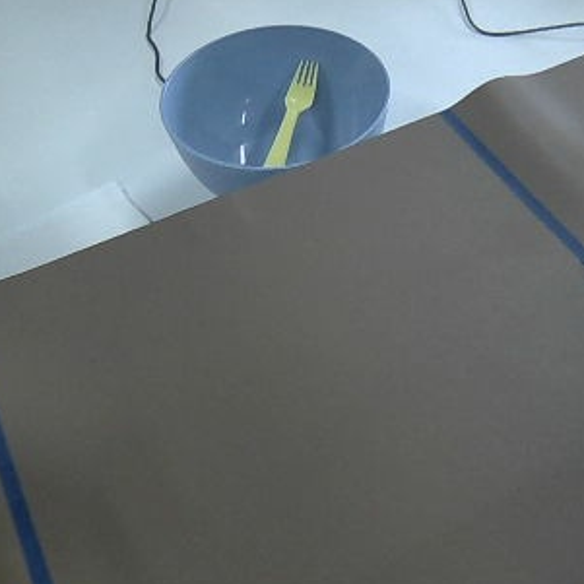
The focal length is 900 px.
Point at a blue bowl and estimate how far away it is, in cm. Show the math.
Location: (222, 99)
Opposite edges: (171, 136), (375, 56)
Size in pixels = √((375 − 171)² + (136 − 56)²) = 219 px
Real size ≈ 19.0 cm
Depth = focal length × real size ÷ size in pixels = 900 × 19.0 ÷ 219 = 78.1 cm
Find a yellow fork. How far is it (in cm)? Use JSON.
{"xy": [299, 94], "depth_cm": 82.5}
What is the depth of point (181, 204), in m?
0.821
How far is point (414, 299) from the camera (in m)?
0.609
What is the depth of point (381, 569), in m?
0.493
